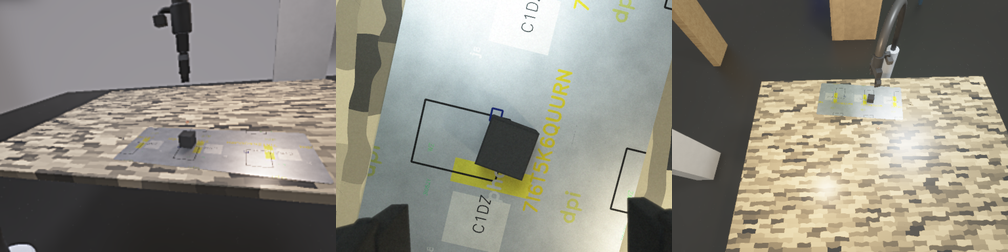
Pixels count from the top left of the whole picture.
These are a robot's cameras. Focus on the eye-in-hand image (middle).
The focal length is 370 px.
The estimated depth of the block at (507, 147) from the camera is 29cm.
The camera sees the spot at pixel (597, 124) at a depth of 33cm.
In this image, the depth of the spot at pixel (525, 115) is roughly 33cm.
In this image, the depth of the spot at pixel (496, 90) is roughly 33cm.
